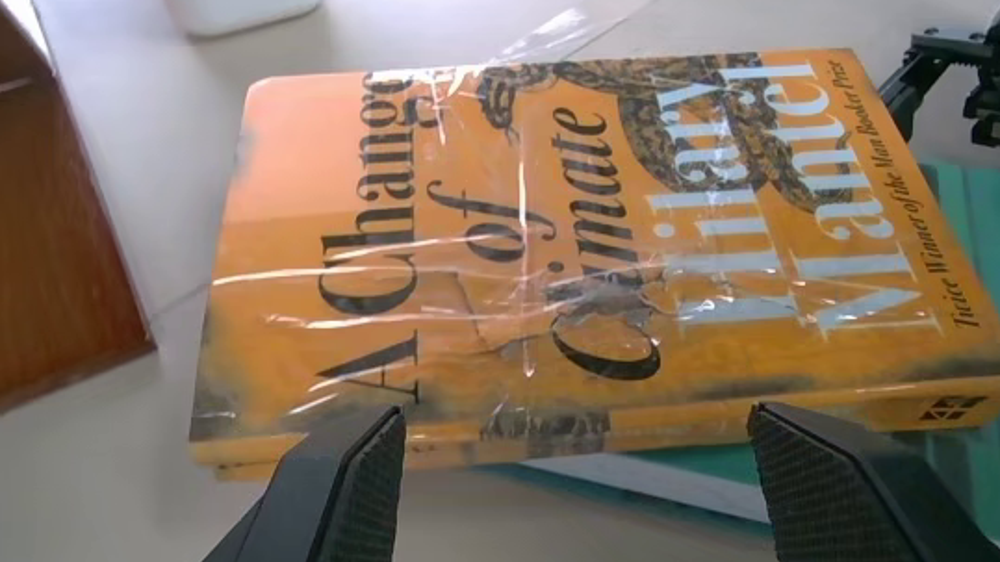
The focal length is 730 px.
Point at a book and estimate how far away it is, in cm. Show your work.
Location: (602, 242)
Opposite edges: (212, 282), (949, 230)
Size in pixels = sqrt((949 - 212)^2 + (282 - 230)^2) = 739 px
Actual size ≈ 24.6 cm
Depth = focal length * actual size / size in pixels = 730 * 24.6 / 739 = 24.3 cm
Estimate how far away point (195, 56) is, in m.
0.408
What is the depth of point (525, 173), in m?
0.267
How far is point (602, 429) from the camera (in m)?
0.207
